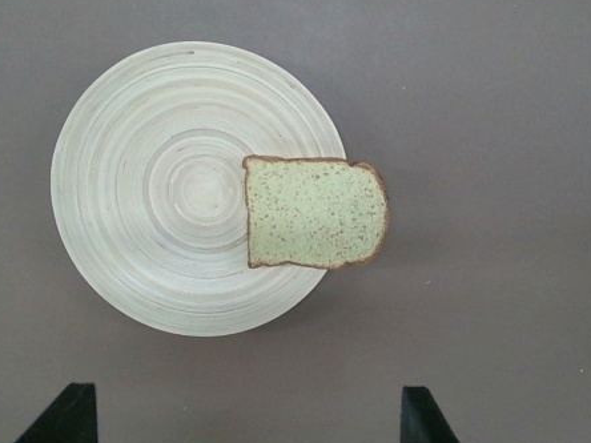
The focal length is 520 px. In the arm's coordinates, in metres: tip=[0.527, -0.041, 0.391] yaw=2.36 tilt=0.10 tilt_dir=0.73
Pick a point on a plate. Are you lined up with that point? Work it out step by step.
Plate: at (173, 188)
Spot straight below the gripper: (275, 196)
Error right in the image ≈ -0.107 m
Error up in the image ≈ 0.005 m
Image right, in the arm's axes = (cos(yaw), sin(yaw)) = (cos(2.36), sin(2.36)) = (-0.710, 0.704)
Image up, in the arm's axes = (-sin(yaw), cos(yaw)) = (-0.704, -0.710)
Move = error right · image right + error up · image up = -0.107 · (-0.710, 0.704) + 0.005 · (-0.704, -0.710) = (0.072, -0.079) m
Goal = tip + move = (0.527, -0.041) + (0.072, -0.079) = (0.599, -0.120) m
Distance to move = √(0.072² + (-0.079)²) = 0.107 m
Lined up (within 0.02 m)? 0.107 ≥ 0.02, so no
